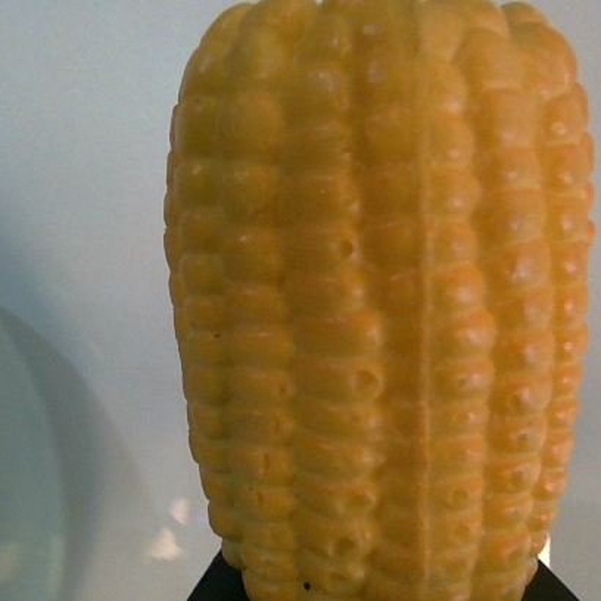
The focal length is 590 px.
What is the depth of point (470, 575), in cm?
6.2
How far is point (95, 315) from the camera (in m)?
0.24
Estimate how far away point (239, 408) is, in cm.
6.3
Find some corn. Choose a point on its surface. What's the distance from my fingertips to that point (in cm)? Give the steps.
Where the fingertips would meet: pixel (363, 492), depth ≈ 10.0 cm
Corn: pixel (380, 165), depth ≈ 5.6 cm
Forward = object depth - fingertip depth = 5.6 - 10.0 = -4.4 cm
Right of the fingertips ≈ -0.2 cm
Down from the fingertips ≈ -4.1 cm
Straight-line distance = sqrt(forward^2 + right^2 + down^2) = sqrt((-4.4)^2 + (-0.2)^2 + (-4.1)^2) = 6.0 cm
